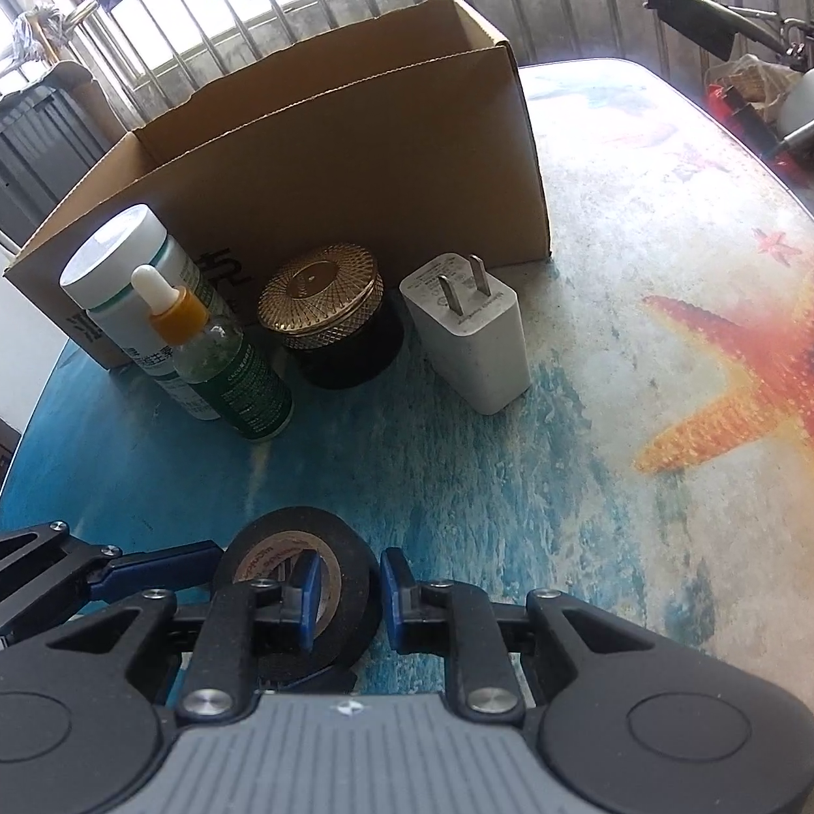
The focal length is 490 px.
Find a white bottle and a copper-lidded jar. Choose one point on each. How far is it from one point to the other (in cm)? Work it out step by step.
White bottle: at (95, 278), depth: about 16.0 cm
Copper-lidded jar: at (327, 307), depth: about 18.2 cm
Difference in the image plane: about 8.9 cm
Depth difference = 18.2 - 16.0 = 2.2 cm
Distance = sqrt(difference in the image plane^2 + depth difference^2) = sqrt(8.9^2 + 2.2^2) = 9.2 cm
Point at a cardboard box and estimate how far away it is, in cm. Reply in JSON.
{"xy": [385, 134], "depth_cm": 16.1}
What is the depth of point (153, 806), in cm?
3.8
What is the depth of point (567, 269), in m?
0.201
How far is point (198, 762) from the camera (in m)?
0.045
